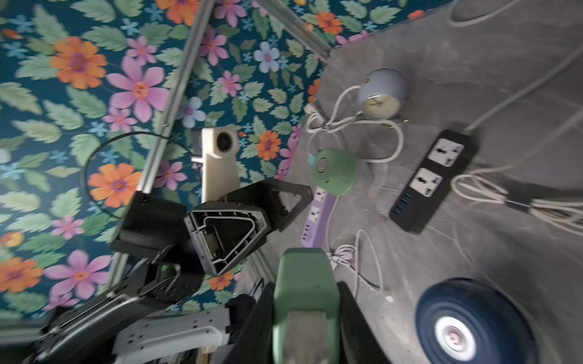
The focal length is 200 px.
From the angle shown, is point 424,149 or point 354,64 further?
point 354,64

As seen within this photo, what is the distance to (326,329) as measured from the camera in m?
0.070

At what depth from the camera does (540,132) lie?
0.830ft

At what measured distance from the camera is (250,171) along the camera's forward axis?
0.749m

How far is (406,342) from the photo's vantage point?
0.311 metres

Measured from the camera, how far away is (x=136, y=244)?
0.226 m

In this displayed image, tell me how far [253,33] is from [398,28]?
1.369 ft

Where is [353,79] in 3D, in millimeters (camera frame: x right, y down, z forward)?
(150, -256, 577)

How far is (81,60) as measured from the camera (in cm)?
47.6

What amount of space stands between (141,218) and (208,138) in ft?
0.385

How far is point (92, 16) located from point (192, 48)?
0.204 meters

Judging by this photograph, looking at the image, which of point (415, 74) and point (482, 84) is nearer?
point (482, 84)

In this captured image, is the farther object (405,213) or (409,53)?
(409,53)

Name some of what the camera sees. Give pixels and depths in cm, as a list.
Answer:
- mint green dome-shaped grinder [335, 172]: 37.5 cm
- purple power strip [317, 220]: 49.4 cm

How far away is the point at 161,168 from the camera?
60.9 cm

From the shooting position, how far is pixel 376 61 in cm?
52.1

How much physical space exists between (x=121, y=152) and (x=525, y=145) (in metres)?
0.836

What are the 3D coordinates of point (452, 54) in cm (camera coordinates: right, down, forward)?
(27.5, -20.8, 36.9)
